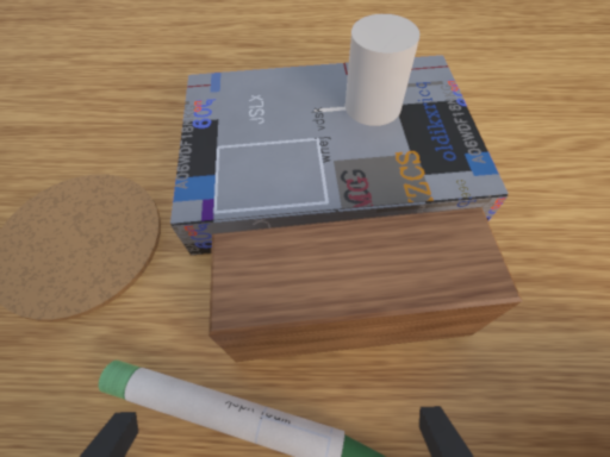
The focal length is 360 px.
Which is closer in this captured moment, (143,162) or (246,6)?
(143,162)

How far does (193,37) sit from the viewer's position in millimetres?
324

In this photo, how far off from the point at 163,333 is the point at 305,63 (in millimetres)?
237

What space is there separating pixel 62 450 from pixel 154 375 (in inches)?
2.03

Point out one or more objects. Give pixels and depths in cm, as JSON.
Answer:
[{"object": "coaster", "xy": [76, 246], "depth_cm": 21.1}, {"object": "cylinder", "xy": [379, 67], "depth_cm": 18.0}, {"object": "book", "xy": [322, 152], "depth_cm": 20.3}, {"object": "block", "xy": [356, 283], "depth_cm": 14.1}, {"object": "marker", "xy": [229, 413], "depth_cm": 15.4}]

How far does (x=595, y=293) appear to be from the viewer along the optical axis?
0.633 feet

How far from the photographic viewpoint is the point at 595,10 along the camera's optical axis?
0.33 meters

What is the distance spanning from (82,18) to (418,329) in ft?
1.34

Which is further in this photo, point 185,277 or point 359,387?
point 185,277

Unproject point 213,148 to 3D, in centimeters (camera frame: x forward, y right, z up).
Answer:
(20.7, -5.3, 4.7)

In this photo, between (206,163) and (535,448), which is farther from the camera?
(206,163)

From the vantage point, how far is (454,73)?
29.0cm

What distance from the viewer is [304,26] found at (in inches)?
12.94

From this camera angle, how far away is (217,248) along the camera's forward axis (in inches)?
5.92

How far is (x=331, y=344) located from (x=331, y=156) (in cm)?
10.1

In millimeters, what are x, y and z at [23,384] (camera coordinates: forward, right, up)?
(176, -139, -77)

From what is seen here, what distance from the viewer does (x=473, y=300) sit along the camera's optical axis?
5.35 inches

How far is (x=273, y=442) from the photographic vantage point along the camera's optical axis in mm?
150
